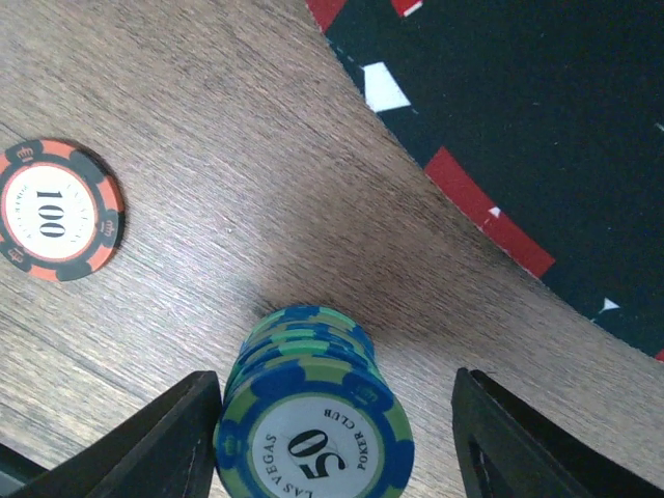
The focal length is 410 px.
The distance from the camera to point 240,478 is 8.2 centimeters.
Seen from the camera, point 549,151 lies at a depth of 10.4 centimeters.
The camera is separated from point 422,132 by 10.4 centimeters.
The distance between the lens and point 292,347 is 8.8 centimeters.
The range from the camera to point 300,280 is 11.6 centimeters.
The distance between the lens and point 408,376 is 12.1 centimeters.
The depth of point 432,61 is 10.1 centimeters.
